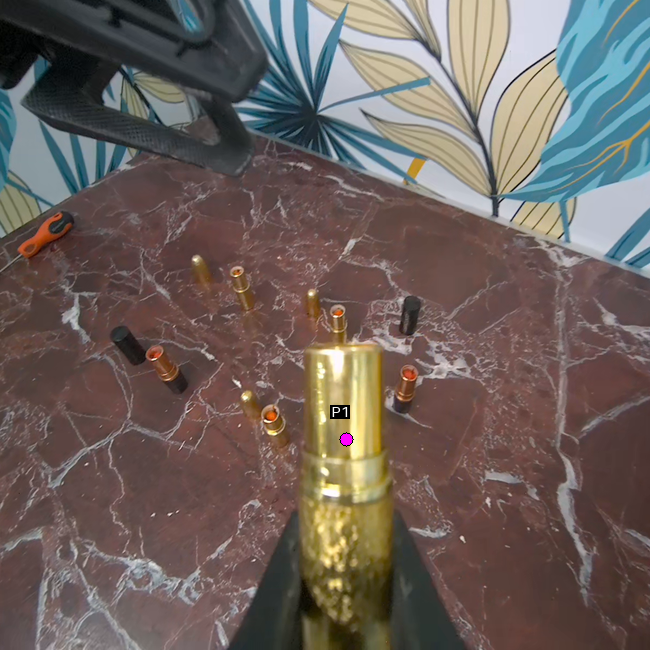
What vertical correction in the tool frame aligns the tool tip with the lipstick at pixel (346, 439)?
Up 3.7 cm.
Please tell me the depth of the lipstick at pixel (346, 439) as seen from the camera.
Approximately 7.1 cm.
